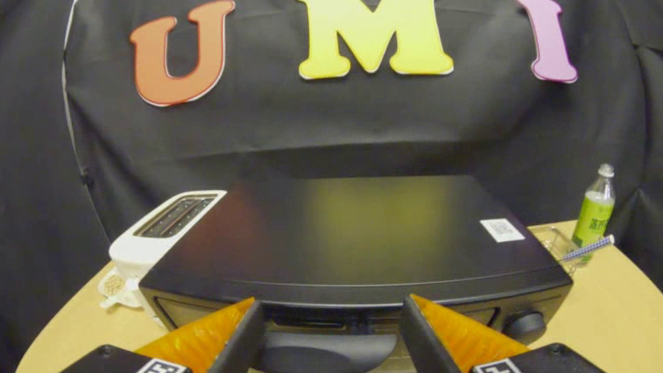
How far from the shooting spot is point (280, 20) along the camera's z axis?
53.4 cm

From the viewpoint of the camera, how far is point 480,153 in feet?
1.928

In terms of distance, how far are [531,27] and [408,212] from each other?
0.700 m

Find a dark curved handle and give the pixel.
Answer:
(325, 355)

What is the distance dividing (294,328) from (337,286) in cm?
4.3

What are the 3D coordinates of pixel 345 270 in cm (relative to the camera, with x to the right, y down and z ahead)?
(0.9, 6.3, 17.7)

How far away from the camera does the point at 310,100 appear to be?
58.1cm

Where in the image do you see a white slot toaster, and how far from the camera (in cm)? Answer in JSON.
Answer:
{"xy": [164, 231], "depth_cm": 29.4}

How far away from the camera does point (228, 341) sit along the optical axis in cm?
9.2

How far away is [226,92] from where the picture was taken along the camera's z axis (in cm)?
57.6

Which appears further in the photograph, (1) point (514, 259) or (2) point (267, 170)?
(2) point (267, 170)

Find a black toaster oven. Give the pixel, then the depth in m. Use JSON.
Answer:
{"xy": [363, 237], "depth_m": 0.215}

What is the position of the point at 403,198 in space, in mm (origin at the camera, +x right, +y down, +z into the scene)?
(73, 13, 278)

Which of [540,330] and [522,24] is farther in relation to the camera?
[522,24]

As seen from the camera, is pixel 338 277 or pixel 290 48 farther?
pixel 290 48

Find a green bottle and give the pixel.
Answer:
(594,209)

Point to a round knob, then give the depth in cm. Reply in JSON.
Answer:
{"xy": [526, 325], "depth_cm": 13.5}

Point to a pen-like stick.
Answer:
(586, 249)

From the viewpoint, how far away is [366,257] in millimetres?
190

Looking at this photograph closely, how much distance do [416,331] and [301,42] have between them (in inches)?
24.99

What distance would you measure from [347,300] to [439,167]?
525 millimetres

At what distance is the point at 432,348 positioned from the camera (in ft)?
0.281

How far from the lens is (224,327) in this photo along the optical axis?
106 millimetres
